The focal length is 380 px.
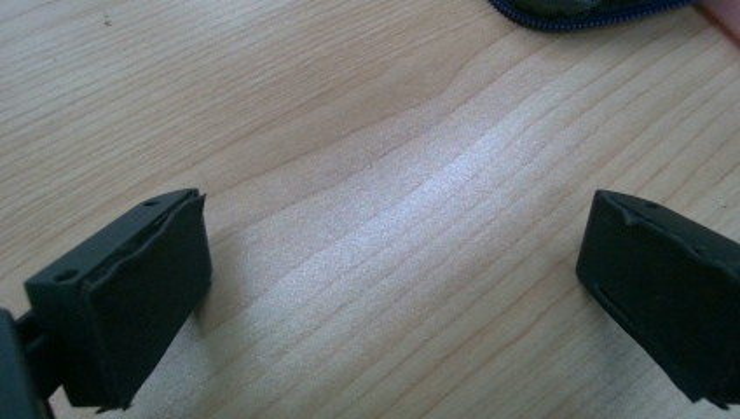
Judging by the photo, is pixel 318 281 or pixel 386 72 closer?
pixel 318 281

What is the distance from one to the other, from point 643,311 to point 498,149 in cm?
5.8

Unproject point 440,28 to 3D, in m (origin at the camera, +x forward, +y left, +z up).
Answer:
(0.129, -0.024, 0.062)

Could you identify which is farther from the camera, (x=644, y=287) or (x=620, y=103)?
(x=620, y=103)

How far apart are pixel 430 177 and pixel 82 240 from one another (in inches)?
3.73

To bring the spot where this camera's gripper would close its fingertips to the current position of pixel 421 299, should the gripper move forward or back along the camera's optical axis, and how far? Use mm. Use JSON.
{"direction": "back", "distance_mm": 17}

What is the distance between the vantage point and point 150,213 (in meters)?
0.07

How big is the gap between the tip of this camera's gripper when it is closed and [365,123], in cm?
3.0

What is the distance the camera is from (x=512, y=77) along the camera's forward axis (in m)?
0.12

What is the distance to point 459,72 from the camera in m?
0.12

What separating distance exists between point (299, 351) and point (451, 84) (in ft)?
0.30

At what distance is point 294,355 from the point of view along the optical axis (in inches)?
3.51

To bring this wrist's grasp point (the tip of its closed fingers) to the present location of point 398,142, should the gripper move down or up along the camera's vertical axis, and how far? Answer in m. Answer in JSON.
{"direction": "up", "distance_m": 0.022}

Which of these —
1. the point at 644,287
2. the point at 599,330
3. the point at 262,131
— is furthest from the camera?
the point at 262,131

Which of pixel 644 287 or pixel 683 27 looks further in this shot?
pixel 683 27

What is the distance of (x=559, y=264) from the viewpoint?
0.10 metres

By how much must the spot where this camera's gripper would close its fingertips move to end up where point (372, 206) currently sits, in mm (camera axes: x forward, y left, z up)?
(-8, 9, 3)

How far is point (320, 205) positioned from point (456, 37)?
0.07m

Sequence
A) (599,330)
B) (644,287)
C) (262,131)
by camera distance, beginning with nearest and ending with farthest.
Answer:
(644,287), (599,330), (262,131)

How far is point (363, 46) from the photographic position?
0.412 feet

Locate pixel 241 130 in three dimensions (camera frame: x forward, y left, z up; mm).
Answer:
(113, 38, 24)

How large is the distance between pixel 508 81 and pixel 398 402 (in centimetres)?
10.0

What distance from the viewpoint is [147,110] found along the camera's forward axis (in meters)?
0.12

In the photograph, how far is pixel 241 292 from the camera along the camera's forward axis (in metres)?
0.10

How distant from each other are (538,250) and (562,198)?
1.8 centimetres

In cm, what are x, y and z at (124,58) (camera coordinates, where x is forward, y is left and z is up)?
(12.2, 8.0, 4.9)

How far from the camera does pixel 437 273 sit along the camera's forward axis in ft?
0.32
